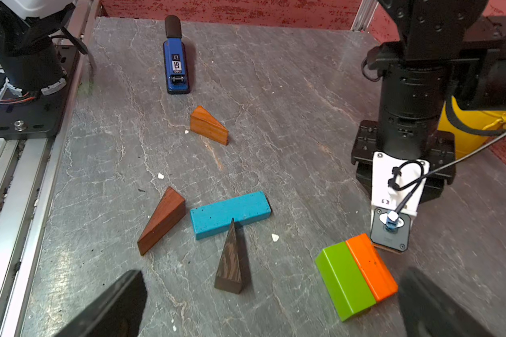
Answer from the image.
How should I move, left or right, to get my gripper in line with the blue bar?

left

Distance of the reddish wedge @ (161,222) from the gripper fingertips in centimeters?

21.1

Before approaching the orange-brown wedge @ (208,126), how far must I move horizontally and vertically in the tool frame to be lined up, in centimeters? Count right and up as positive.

(-8.7, -7.4)

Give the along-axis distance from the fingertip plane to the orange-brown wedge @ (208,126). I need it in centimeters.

28.6

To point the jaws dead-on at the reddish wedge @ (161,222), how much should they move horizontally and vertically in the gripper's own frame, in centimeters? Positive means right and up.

(-10.9, -10.9)

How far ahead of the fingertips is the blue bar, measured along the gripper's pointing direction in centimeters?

17.6

